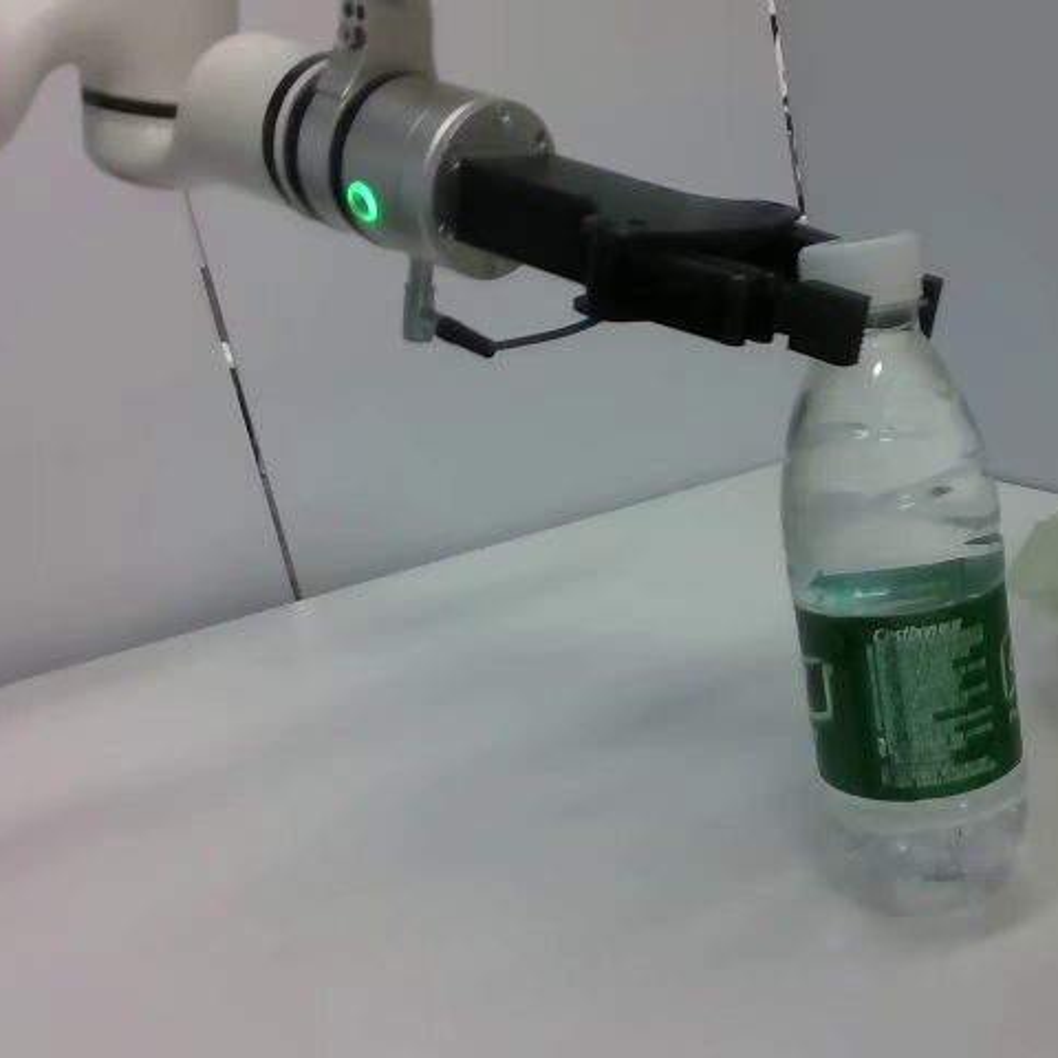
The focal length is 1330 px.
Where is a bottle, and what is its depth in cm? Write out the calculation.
Position in the image: (893, 545)
Endpoints: (862, 243), (932, 909)
Apparent size = √((932 - 862)² + (909 - 243)²) = 670 px
True size ≈ 19.6 cm
Distance = focal length · true size / apparent size = 1330 · 19.6 / 670 = 38.9 cm
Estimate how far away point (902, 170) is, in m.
0.833
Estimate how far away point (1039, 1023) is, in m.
0.340
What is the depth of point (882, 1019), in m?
0.352
